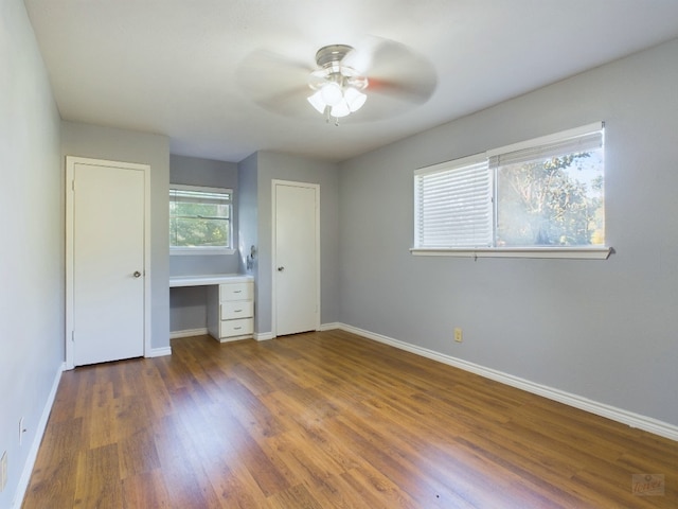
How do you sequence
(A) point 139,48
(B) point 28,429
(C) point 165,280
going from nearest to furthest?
(B) point 28,429 → (A) point 139,48 → (C) point 165,280

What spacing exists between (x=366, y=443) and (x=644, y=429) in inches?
69.1

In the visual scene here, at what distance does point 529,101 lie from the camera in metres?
2.84

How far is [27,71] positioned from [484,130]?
3.24 m

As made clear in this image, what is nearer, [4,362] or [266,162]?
[4,362]

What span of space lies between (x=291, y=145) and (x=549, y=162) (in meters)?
2.76

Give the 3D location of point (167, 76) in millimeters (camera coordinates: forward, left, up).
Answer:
(2574, 1236, 1281)

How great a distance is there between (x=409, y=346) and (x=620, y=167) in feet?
8.28

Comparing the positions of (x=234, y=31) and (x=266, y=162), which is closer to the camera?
(x=234, y=31)

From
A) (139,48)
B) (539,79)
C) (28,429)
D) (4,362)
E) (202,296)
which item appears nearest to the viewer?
(4,362)

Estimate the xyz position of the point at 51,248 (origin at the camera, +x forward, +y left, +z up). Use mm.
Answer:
(2809, 2266, 46)

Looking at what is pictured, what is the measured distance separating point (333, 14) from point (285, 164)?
2.89 m

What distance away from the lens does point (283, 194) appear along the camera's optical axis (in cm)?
470

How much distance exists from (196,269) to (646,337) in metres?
4.66

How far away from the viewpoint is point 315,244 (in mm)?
4992

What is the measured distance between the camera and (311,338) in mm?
4609

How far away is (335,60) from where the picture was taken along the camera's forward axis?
7.48 ft

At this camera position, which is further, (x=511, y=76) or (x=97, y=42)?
(x=511, y=76)

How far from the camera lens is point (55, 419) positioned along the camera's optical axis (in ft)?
7.95

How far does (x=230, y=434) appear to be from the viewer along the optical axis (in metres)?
2.23

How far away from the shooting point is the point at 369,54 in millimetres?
2285

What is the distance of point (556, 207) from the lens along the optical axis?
2.73 metres

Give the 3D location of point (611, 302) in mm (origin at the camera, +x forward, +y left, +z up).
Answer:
(2402, -1838, -325)
